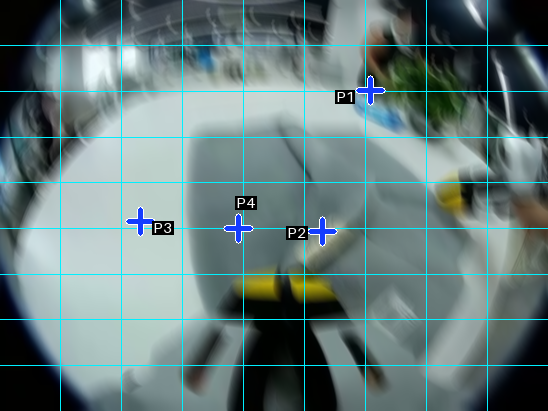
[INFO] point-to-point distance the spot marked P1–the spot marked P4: 1.677m
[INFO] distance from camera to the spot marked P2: 0.139m
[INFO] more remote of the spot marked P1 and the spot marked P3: the spot marked P1
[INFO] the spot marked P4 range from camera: 0.146m
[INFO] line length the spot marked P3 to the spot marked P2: 0.178m
